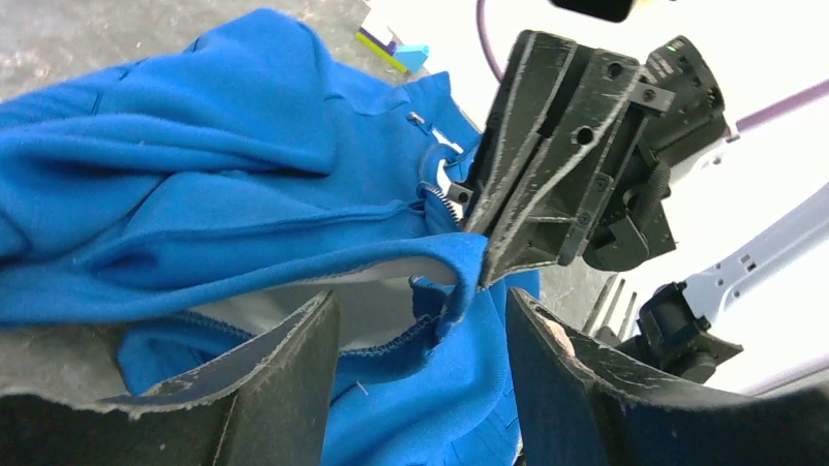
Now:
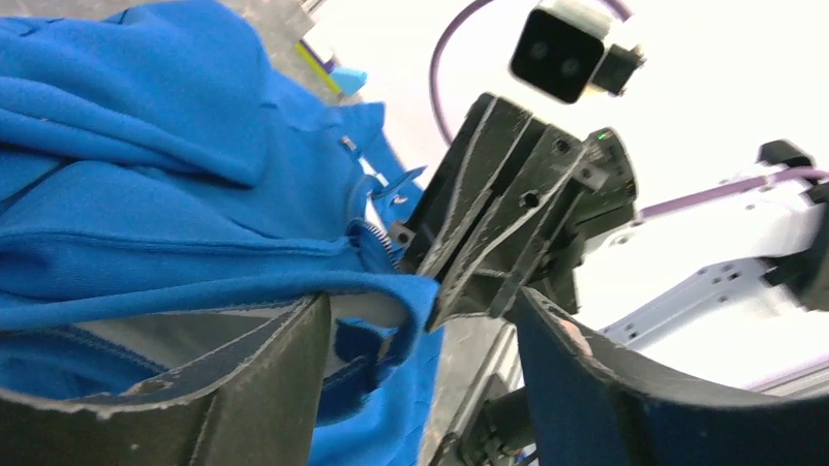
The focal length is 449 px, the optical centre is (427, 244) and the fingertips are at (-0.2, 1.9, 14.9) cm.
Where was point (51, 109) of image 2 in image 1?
[145, 134]
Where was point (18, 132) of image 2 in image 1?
[122, 157]
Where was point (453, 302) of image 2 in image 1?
[508, 253]
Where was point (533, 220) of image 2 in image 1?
[592, 157]
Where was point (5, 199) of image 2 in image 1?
[127, 213]
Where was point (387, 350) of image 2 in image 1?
[446, 308]
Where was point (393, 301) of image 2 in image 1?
[437, 262]
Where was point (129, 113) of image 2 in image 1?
[208, 125]
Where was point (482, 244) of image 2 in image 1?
[531, 191]
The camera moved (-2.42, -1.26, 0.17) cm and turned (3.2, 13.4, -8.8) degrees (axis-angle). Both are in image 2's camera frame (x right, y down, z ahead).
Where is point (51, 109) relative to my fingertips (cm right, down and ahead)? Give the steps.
In image 1: (145, 134)
Lens distortion: small
Without the rotation = (145, 134) rotated by (-3.2, -13.4, 8.8) degrees = (1, 83)
Parallax in x = 1 - 51 = -50 px
Pixels from centre = 1 - 427 = -426 px
Depth = (focal length · move right - pixels from centre · move ahead) / parallax = (449 · (-2.42) - (-426) · 0.17) / (-50) = (-1086.58 - (-72.42)) / (-50) = -1014.16 / (-50) = 20.3 cm
Right of the camera ≈ -17.3 cm
Down from the camera ≈ -6.2 cm
From the fingertips = (right, down, depth) - fingertips = (-17.3, -6.2, 20.3) - (-0.2, 1.9, 14.9) = (-17.1, -8.1, 5.4) cm
Between the fingers? no
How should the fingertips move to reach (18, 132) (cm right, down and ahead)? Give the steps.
In image 1: (122, 157)
Lens distortion: small
Without the rotation = (122, 157) rotated by (-3.2, -13.4, 8.8) degrees = (-37, 103)
Parallax in x = -37 - 18 = -55 px
Pixels from centre = -37 - 427 = -464 px
Depth = (focal length · move right - pixels from centre · move ahead) / parallax = (449 · (-2.42) - (-464) · 0.17) / (-55) = (-1086.58 - (-78.88)) / (-55) = -1007.7 / (-55) = 18.3 cm
Right of the camera ≈ -16.9 cm
Down from the camera ≈ -4.6 cm
From the fingertips = (right, down, depth) - fingertips = (-16.9, -4.6, 18.3) - (-0.2, 1.9, 14.9) = (-16.7, -6.5, 3.4) cm
Between the fingers? no
